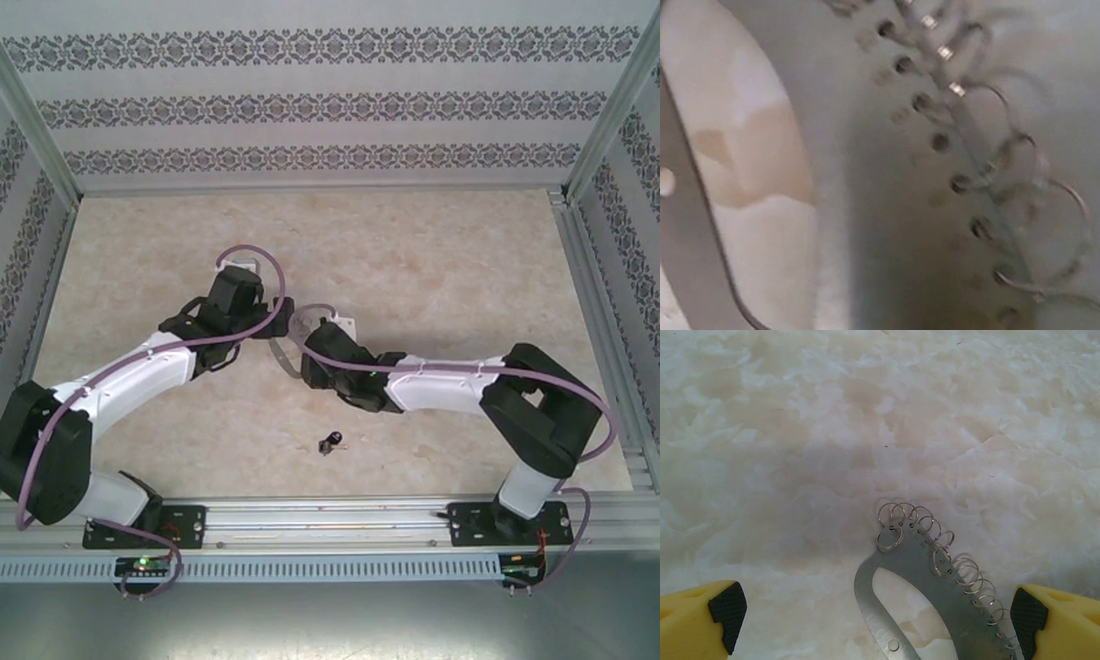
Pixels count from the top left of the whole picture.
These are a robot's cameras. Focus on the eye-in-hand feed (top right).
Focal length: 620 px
<question>In this picture, how far from the camera is pixel (792, 85) (cm)?</question>
<answer>15.3 cm.</answer>
<question>How far away from the viewer does pixel (1036, 299) sit (cm)?</question>
<answer>12.8 cm.</answer>
<question>Based on this photo, what's the distance between pixel (847, 270) and pixel (934, 171) (cm)?</question>
<answer>3.0 cm.</answer>
<question>Where along the depth axis is pixel (775, 36), counting from the camera (cm)?</question>
<answer>15.7 cm.</answer>
<question>How far off is pixel (775, 36) from pixel (1000, 199) (cm)?</question>
<answer>7.0 cm.</answer>
